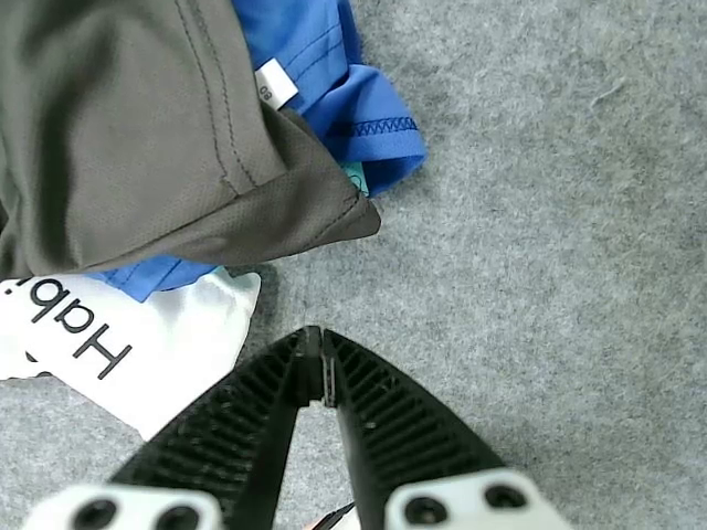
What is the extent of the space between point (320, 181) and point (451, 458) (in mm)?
115

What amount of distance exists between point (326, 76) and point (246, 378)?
119 millimetres

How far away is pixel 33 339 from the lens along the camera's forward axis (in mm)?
209

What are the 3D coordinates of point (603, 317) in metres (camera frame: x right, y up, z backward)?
(0.133, -0.029, -0.253)

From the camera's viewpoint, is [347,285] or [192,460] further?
[347,285]

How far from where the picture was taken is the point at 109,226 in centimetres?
17.1

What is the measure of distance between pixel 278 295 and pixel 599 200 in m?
0.16

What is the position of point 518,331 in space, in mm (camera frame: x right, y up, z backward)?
(91, -37, -257)

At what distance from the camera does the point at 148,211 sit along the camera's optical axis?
16.7 cm

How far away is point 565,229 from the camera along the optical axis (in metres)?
0.24

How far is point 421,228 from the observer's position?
0.25 m

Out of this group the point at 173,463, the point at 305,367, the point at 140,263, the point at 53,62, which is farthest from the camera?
the point at 140,263

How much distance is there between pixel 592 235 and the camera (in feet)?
0.81

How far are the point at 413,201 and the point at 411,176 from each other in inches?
0.49

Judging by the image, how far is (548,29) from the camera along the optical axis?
0.746ft

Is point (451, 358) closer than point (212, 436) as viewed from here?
No

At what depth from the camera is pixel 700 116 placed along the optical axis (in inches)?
9.10

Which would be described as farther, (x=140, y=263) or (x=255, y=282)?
(x=255, y=282)

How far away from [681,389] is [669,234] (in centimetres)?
8.2

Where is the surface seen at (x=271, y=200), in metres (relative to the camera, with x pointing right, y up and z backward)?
(-0.023, 0.020, -0.171)

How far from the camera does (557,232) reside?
24.6 cm

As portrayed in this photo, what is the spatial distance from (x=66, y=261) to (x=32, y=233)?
0.048 ft

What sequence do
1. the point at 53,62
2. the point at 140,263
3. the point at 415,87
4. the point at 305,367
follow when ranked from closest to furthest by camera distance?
1. the point at 305,367
2. the point at 53,62
3. the point at 140,263
4. the point at 415,87
